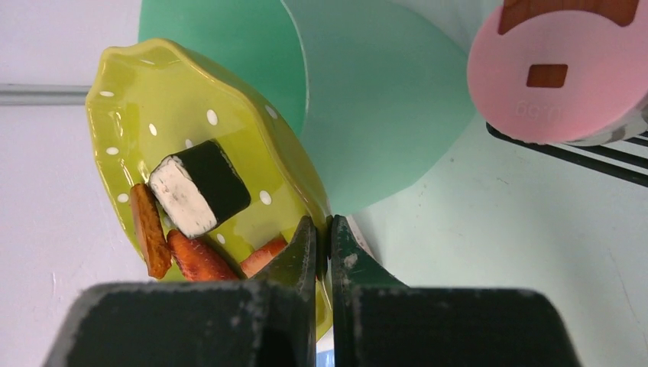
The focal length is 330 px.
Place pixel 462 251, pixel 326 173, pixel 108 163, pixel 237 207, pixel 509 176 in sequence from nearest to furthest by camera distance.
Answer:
1. pixel 237 207
2. pixel 326 173
3. pixel 108 163
4. pixel 509 176
5. pixel 462 251

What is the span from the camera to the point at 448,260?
0.399m

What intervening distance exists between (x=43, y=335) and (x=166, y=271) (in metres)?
0.569

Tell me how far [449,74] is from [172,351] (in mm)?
299

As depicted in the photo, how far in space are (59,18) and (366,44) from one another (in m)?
0.487

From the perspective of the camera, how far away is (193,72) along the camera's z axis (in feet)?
0.504

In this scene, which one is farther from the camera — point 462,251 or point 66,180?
point 66,180

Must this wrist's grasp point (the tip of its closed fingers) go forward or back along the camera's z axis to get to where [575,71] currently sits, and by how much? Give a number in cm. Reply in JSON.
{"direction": "back", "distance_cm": 6.1}

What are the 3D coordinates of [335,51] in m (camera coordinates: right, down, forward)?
(0.004, -0.066, 0.161)

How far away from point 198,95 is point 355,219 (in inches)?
14.24

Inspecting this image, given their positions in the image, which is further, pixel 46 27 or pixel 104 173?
pixel 46 27

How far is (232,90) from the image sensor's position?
0.129 metres

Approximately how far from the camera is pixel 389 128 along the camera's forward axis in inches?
8.60

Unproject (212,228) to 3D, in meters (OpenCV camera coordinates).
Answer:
(-0.055, 0.021, 0.159)

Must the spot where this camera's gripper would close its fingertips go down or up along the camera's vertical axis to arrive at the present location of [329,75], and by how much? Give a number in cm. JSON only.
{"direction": "up", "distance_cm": 6.9}

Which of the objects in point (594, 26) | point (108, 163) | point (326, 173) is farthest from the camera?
point (108, 163)

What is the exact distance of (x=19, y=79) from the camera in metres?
0.544

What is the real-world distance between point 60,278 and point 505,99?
74.9cm

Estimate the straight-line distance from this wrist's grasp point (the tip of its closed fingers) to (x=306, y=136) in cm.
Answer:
4.2

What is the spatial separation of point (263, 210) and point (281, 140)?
1.92 inches

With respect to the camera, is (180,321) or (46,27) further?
(46,27)

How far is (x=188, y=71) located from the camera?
0.510 ft

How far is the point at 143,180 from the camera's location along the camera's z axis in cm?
22.3

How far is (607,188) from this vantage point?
0.280 metres

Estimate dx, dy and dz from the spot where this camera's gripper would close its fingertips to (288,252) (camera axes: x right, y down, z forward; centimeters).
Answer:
(-1.1, 0.3, -5.1)

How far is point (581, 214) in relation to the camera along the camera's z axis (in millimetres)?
297

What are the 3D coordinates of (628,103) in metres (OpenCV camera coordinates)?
(0.076, -0.021, 0.082)
